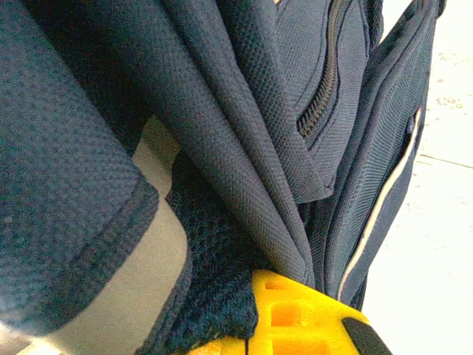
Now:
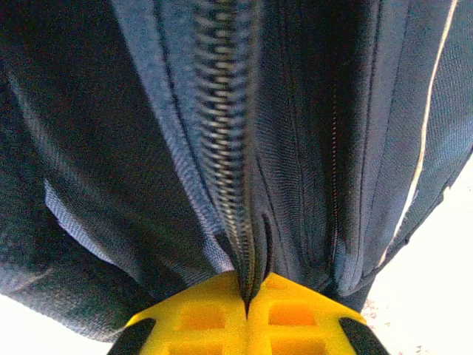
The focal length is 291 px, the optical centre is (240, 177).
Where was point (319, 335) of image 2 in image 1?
on the gripper
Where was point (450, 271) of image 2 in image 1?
[418, 294]
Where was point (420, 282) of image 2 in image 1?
[393, 308]
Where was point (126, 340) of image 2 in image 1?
on the gripper
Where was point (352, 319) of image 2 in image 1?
on the gripper
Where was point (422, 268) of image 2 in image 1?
[392, 294]
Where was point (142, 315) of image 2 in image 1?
on the gripper
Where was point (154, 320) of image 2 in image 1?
on the gripper
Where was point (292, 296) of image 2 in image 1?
on the gripper
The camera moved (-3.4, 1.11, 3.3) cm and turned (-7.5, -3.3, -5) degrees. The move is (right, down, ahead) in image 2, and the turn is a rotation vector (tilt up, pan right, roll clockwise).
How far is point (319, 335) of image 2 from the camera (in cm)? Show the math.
Same point in image 1: it moves with the camera, so can't triangulate
Estimated depth ≈ 5.7 cm
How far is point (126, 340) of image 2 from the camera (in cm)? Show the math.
Same point in image 1: it moves with the camera, so can't triangulate
Estimated depth ≈ 5.5 cm
